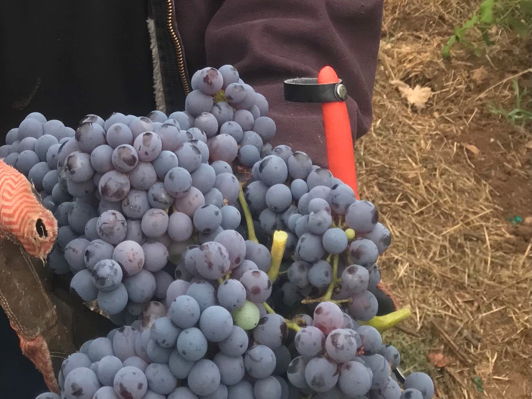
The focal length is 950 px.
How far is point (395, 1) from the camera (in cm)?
193.7
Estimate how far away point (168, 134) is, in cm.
56.7
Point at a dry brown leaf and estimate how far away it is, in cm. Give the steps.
Pixel: (413, 94)
Edges: (389, 81), (427, 100)
Apparent size = √((427 - 389)² + (100 - 81)²) = 42 px
Real size ≈ 8.0 cm
Depth = focal length · real size / apparent size = 950 · 8.0 / 42 = 181.0 cm
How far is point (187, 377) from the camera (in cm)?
55.3
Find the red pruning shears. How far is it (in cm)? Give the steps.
Pixel: (331, 120)
Edges: (313, 79), (357, 198)
Apparent size = √((357 - 313)² + (198 - 79)²) = 127 px
Real size ≈ 8.7 cm
Depth = focal length · real size / apparent size = 950 · 8.7 / 127 = 65.1 cm
